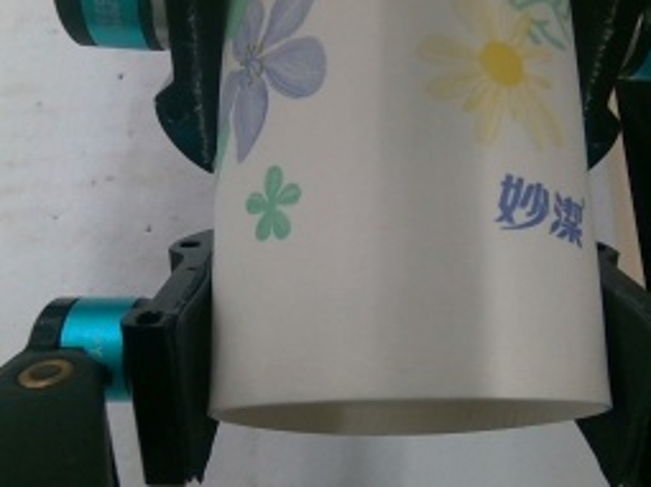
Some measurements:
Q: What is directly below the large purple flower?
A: A small green flower.
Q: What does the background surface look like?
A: A plain, whitish-grey surface.
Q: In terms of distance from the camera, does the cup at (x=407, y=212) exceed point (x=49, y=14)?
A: No.
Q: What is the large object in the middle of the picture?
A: It is a white paper cup with printed flowers.
